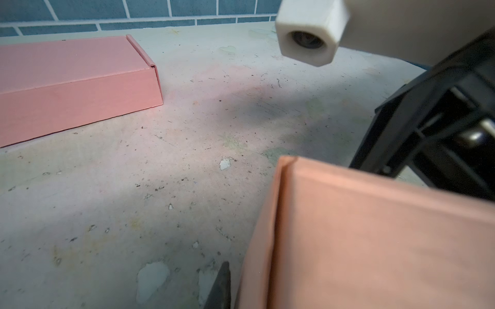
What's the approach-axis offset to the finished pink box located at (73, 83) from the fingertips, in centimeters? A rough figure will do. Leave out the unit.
11

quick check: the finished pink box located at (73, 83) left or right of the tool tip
left

